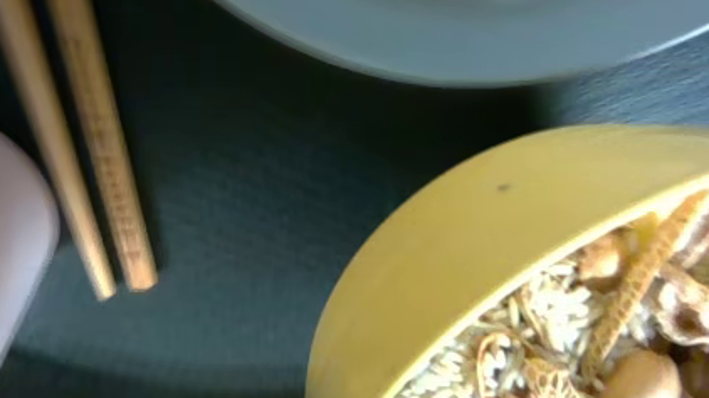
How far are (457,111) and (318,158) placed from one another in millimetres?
39

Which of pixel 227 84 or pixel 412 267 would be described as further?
pixel 227 84

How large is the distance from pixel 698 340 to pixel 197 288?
5.09 inches

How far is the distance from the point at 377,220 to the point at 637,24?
78mm

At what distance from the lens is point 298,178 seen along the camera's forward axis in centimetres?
15.2

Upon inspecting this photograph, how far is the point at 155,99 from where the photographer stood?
14.0cm

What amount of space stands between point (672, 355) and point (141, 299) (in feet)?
0.47

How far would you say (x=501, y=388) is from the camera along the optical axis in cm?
10.9

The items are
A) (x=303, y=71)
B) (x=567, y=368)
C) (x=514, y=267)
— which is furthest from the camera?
(x=303, y=71)

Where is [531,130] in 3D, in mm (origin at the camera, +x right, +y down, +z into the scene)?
(46, -18, 151)

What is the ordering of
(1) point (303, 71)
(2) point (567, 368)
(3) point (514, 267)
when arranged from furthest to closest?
(1) point (303, 71) > (2) point (567, 368) > (3) point (514, 267)

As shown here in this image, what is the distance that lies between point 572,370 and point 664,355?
0.066 feet

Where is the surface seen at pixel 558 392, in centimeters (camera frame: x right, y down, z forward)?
(4.0, 3.9, 11.0)

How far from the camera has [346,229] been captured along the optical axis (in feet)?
0.53

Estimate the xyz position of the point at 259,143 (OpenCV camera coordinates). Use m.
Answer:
(-0.026, -0.015, 0.147)

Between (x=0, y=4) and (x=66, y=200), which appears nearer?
(x=0, y=4)

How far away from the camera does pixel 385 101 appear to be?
14.6 centimetres

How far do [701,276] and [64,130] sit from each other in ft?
0.50

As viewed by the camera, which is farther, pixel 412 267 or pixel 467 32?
pixel 467 32

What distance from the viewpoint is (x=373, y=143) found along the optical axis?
150 mm

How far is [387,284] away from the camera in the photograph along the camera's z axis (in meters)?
0.09

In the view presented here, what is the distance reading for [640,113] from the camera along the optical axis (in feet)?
0.50

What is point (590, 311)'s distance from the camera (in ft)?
0.37
